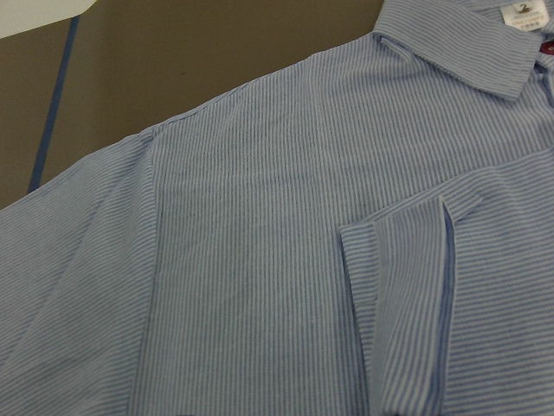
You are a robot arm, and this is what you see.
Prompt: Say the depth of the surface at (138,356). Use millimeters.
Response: 222 millimeters.

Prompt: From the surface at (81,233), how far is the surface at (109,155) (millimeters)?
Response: ~61 millimeters

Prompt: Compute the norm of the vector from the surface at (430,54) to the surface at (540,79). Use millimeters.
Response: ~66 millimeters

